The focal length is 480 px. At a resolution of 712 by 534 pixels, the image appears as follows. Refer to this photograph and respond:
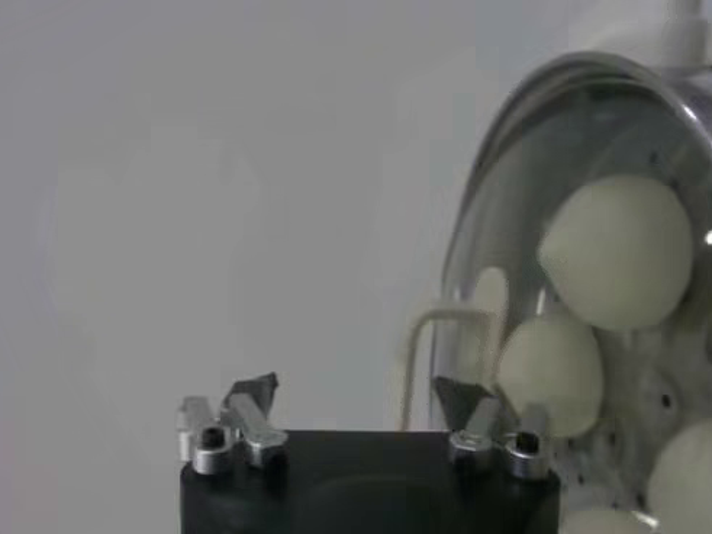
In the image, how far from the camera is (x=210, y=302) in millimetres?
489

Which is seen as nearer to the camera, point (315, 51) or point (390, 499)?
point (390, 499)

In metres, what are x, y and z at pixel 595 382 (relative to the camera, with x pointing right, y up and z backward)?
(0.134, -0.064, -0.270)

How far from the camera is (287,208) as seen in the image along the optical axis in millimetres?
489

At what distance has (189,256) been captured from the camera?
0.482m

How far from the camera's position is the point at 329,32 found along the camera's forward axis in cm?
47.5

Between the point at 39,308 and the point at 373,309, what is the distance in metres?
0.343

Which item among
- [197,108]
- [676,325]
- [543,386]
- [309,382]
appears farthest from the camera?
[309,382]

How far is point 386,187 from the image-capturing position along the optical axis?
498 millimetres

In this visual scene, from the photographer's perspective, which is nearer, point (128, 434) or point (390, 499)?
point (390, 499)

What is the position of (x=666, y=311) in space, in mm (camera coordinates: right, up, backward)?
(151, -22, -237)

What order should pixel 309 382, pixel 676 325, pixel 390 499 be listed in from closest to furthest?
pixel 390 499 → pixel 676 325 → pixel 309 382

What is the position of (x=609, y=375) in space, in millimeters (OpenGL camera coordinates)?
(143, -61, -273)

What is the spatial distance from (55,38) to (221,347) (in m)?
0.344

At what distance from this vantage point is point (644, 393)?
0.252 meters

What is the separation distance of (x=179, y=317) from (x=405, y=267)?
242 millimetres

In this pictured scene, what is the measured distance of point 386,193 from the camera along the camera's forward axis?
19.63 inches

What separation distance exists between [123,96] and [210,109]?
3.38 inches

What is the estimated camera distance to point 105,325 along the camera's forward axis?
0.479 meters

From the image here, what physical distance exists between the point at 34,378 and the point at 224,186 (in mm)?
279

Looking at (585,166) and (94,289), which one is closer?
(585,166)

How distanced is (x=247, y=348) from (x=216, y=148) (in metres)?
0.208

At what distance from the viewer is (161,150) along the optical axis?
47.0cm
